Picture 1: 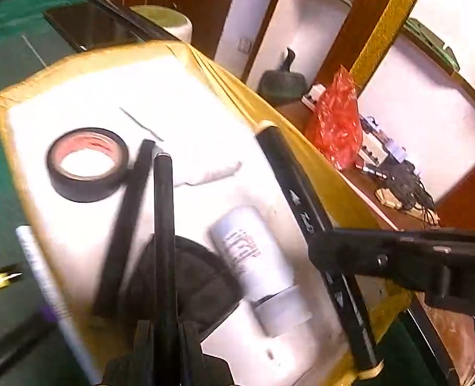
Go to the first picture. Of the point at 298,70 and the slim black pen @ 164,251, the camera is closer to the slim black pen @ 164,251.
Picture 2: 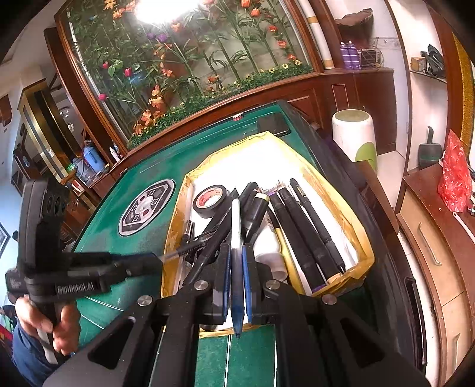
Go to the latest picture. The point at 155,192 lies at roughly 44.7cm from the camera.
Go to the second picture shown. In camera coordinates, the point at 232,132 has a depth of 53.7cm.
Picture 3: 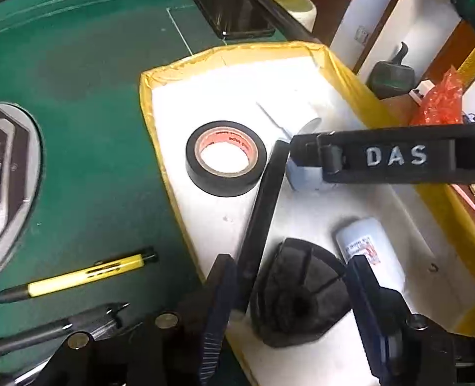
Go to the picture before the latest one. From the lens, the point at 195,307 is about 6.3cm away.
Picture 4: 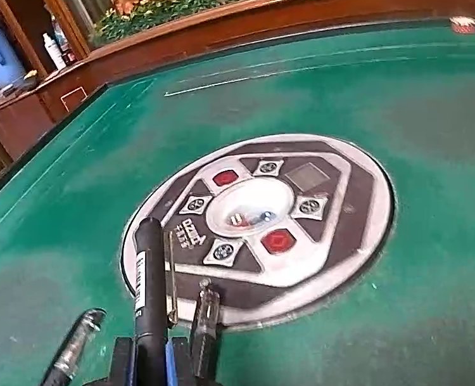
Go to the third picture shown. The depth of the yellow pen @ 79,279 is 17.4cm.
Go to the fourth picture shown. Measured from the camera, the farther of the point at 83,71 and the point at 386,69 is the point at 83,71.
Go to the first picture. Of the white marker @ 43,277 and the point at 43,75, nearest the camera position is the white marker @ 43,277.
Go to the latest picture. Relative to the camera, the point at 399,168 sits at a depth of 25.8cm.
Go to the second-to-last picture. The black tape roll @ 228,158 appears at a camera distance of 23.9cm.
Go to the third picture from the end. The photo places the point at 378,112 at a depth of 93.7cm.
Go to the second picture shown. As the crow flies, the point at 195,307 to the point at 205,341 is 12.6cm.
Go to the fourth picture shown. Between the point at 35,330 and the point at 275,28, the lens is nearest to the point at 35,330.
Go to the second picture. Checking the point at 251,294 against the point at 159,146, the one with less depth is the point at 251,294.
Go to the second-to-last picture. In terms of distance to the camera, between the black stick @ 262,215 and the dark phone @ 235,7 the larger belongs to the dark phone.
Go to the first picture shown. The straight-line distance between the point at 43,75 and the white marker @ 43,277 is 16.3cm.
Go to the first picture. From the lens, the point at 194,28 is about 142.9cm away.
